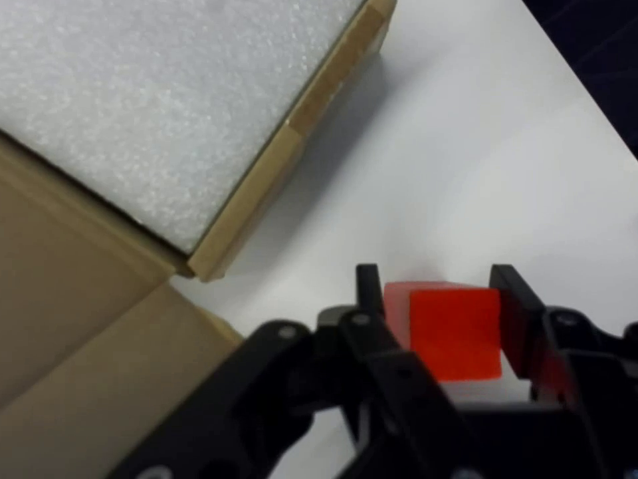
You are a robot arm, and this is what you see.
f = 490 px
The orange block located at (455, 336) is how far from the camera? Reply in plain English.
Roughly 15 centimeters.
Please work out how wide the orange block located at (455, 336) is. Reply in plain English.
The orange block located at (455, 336): about 3 centimeters.
